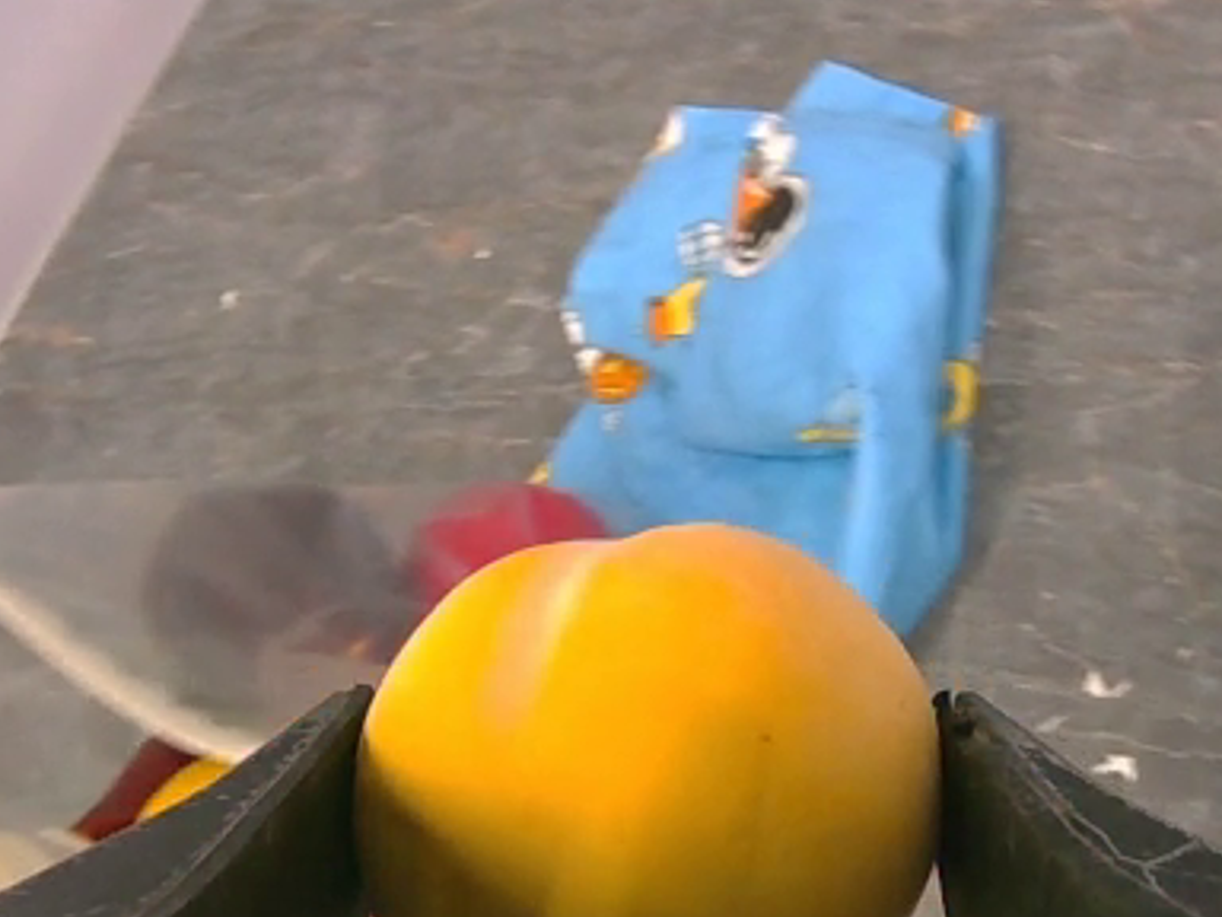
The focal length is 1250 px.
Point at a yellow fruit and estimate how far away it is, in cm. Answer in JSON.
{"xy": [650, 772], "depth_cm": 11.2}
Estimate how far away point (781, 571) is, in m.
0.127
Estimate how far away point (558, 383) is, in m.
0.490
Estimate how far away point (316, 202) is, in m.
0.586
